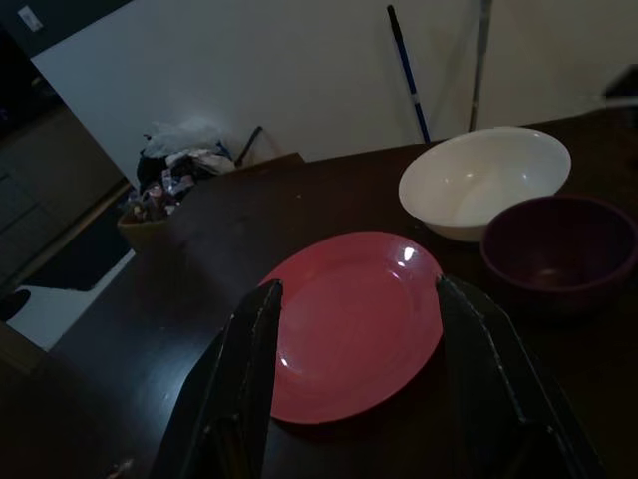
For pixel column 200, row 301 and pixel column 463, row 322, which is farther from the camera?
a: pixel column 200, row 301
b: pixel column 463, row 322

a

depth of pixel column 113, row 333
a: 34.8 cm
b: 23.1 cm
c: 52.4 cm

c

Compare the depth of pixel column 338, row 364 and pixel column 201, row 317; which is closer to the camera?
a: pixel column 338, row 364
b: pixel column 201, row 317

a

Depth to pixel column 605, row 191, please.
a: 37.3 cm
b: 19.9 cm

a

distance from camera to pixel column 561, row 263?
a: 115.8 cm
b: 33.2 cm
c: 62.0 cm

b

